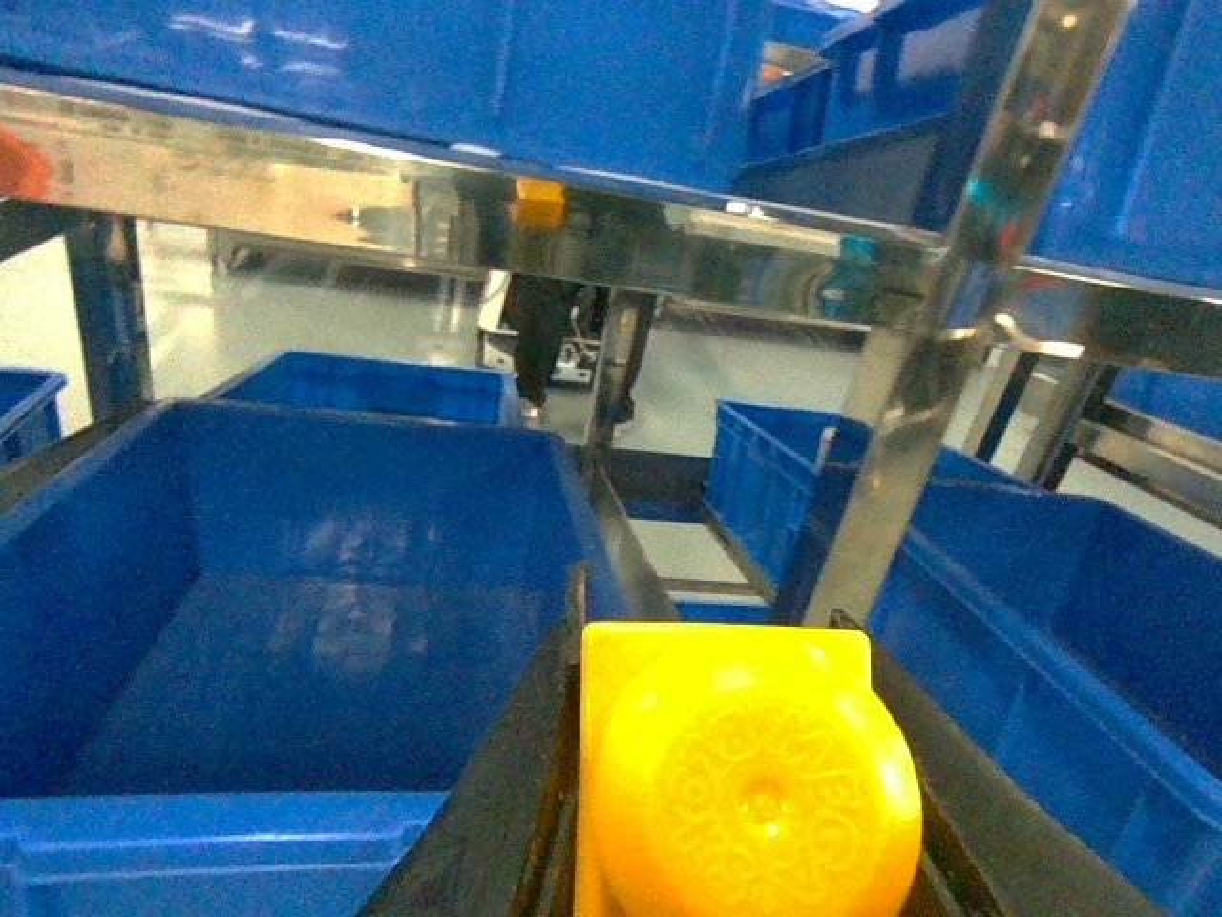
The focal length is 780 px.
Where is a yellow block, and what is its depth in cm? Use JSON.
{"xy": [747, 784], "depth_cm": 6.5}
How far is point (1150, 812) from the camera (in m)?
0.41
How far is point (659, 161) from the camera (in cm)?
39.6
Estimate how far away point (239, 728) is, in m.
0.56
